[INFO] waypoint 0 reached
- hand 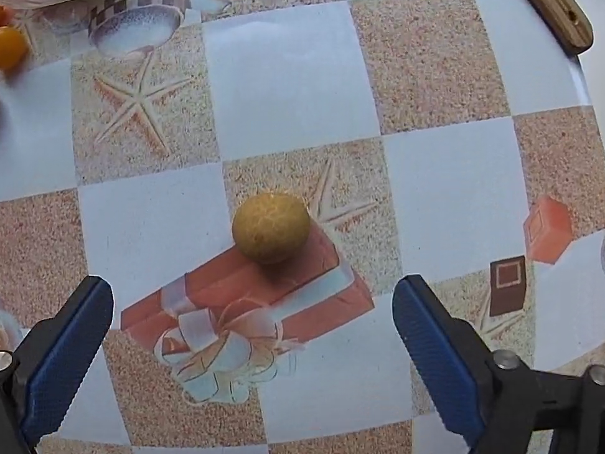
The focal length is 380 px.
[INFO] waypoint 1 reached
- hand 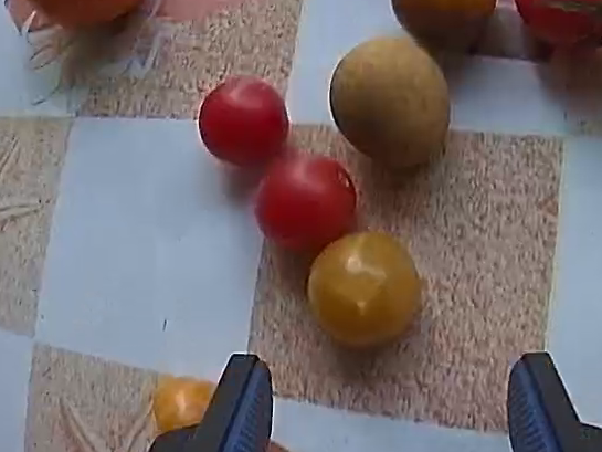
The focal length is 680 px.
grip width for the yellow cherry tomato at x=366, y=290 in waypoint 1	2 centimetres
